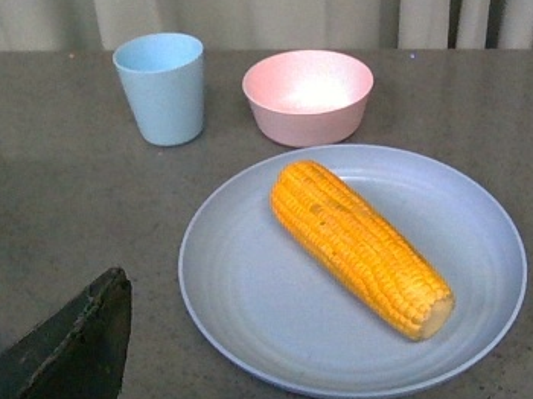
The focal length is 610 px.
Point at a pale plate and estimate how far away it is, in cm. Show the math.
Location: (241, 299)
Edge pixels: (178, 271), (527, 271)
Apparent span = 527 - 178 = 349 px
Physical span ≈ 21.8 cm
Depth = focal length · physical span / apparent span = 610 · 21.8 / 349 = 38.1 cm
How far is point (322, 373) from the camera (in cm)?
34.3
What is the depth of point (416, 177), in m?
0.472
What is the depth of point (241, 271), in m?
0.407
